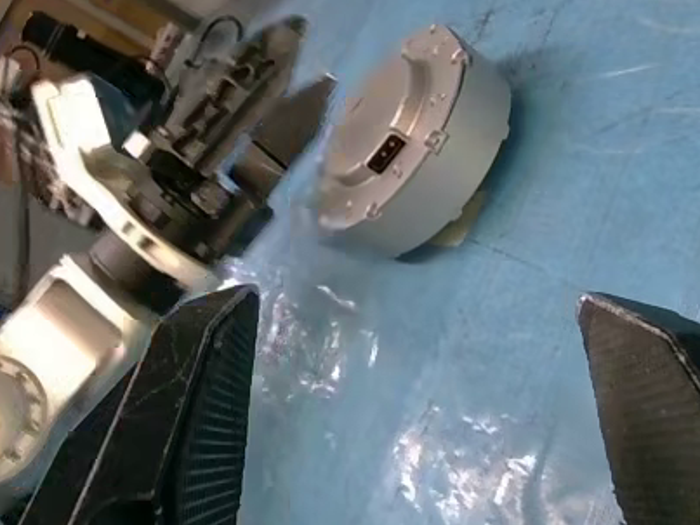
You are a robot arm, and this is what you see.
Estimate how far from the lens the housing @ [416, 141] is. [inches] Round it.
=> 10 in.
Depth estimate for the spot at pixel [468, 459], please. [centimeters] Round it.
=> 23 cm.
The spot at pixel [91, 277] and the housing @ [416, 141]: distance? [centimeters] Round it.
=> 14 cm.
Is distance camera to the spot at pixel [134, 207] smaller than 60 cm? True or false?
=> True.
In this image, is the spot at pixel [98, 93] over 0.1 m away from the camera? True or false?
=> True.
